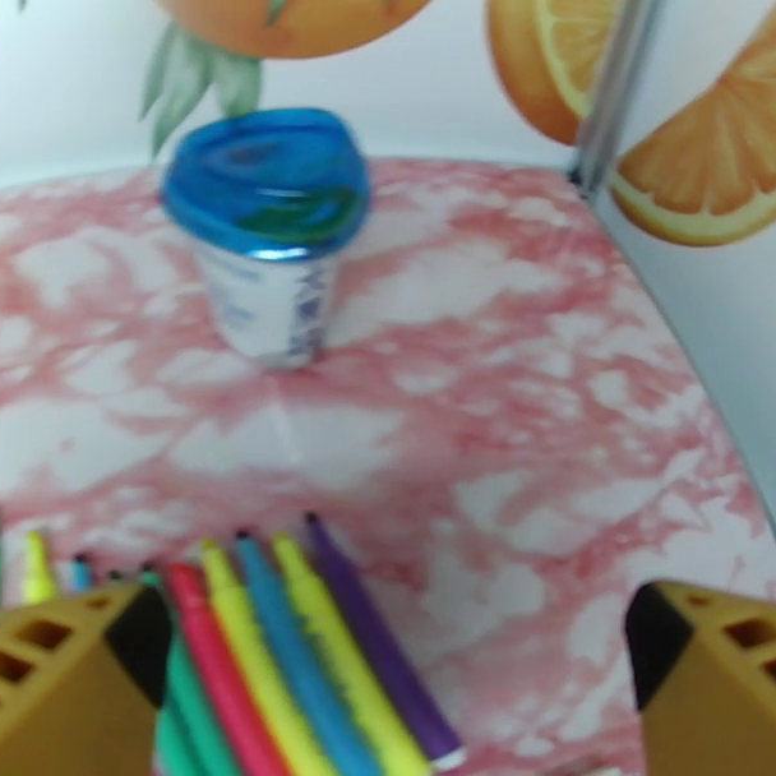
To be level with the pens at <303, 651>, the gripper must still advance 4.8 centimeters.
Lining up the fingers on the pens at <303, 651> means moving them 3.9 centimeters left and 8.7 centimeters down.
To point straight at the blue lid at <263, 244>, the robot's hand shifts in its camera picture up.
The forward offset of the blue lid at <263, 244> from the gripper's fingertips along the gripper's pointing direction is 13.4 centimeters.
Horizontally, the blue lid at <263, 244> is offset from the gripper to the left.
